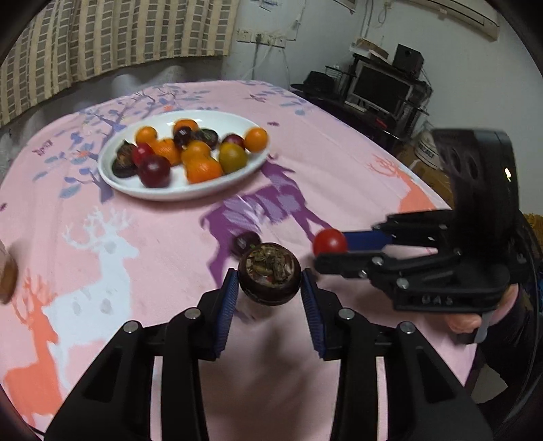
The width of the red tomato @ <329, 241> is three centimetres.
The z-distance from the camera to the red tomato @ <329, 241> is fifteen centimetres.
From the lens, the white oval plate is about thirty-four centimetres away.
